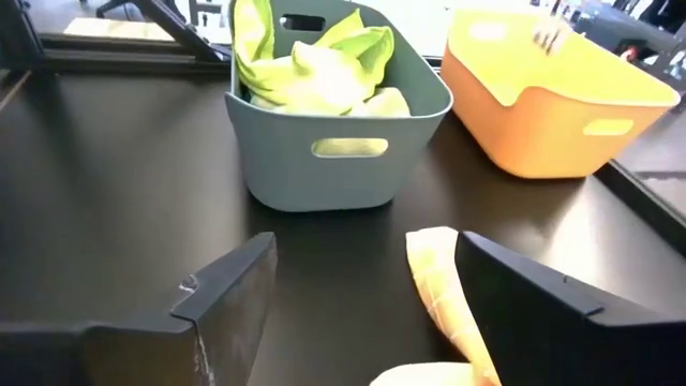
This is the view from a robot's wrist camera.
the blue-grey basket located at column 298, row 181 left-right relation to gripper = left
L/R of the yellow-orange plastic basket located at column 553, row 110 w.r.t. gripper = right
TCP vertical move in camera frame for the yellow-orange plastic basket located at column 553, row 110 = up
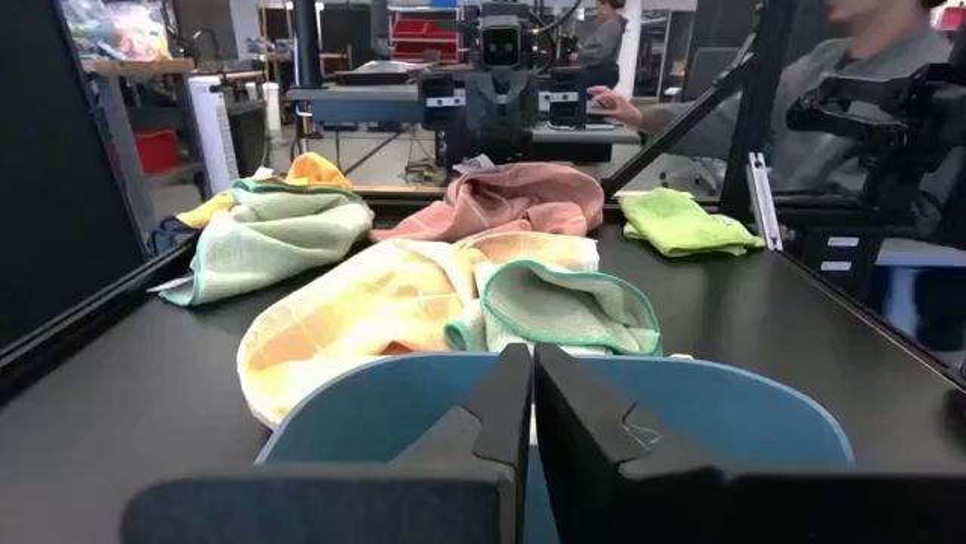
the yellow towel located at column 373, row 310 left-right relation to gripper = left
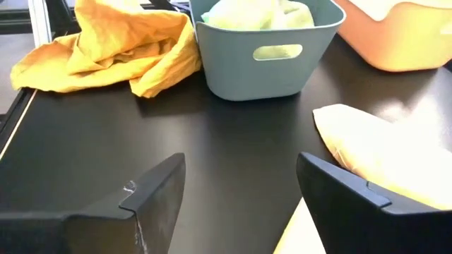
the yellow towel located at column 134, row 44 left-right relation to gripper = left
